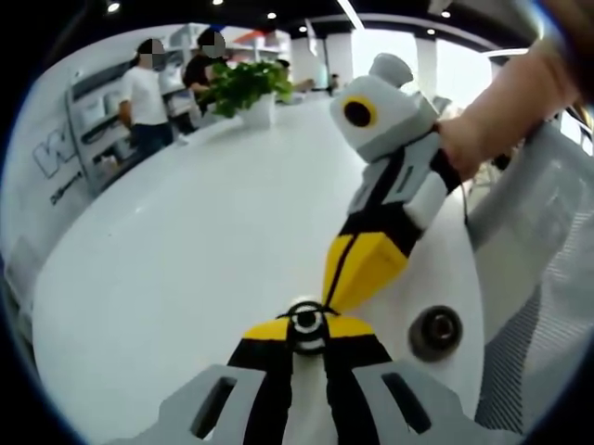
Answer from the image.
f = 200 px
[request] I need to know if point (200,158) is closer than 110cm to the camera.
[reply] Yes
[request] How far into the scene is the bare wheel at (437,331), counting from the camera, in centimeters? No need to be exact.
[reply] 10cm
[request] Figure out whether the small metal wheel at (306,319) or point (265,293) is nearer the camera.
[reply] The small metal wheel at (306,319)
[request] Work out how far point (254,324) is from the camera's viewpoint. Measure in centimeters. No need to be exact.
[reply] 14cm
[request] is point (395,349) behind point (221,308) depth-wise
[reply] No
